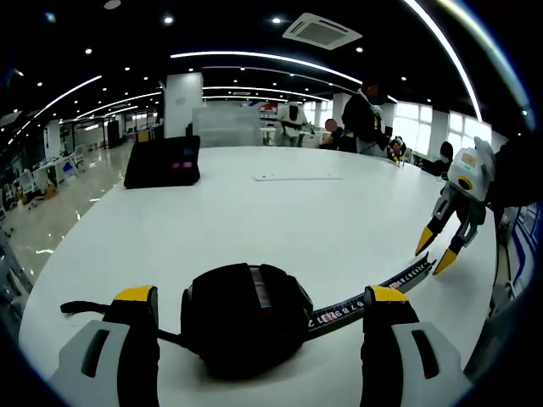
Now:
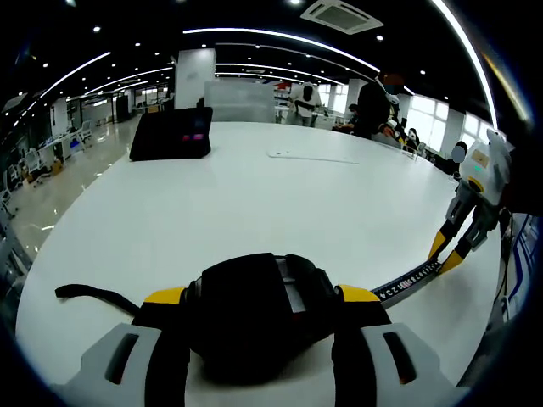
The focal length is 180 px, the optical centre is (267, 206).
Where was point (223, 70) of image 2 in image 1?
[210, 94]
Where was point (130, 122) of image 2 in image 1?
[121, 148]
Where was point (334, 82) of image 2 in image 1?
[319, 99]
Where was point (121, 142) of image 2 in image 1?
[113, 169]
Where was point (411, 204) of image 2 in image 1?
[399, 212]
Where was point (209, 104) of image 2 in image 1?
[197, 130]
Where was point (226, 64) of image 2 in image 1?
[213, 88]
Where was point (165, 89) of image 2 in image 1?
[155, 114]
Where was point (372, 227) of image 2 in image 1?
[357, 239]
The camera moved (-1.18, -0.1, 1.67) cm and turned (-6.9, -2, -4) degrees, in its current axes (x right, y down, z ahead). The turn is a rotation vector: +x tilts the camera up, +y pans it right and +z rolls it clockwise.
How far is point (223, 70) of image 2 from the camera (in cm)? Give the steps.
In image 1: (210, 94)
Lens distortion: too large to triangulate
Depth ≈ 498.1 cm
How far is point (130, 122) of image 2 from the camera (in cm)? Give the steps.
In image 1: (121, 148)
Lens distortion: too large to triangulate
Depth ≈ 383.5 cm
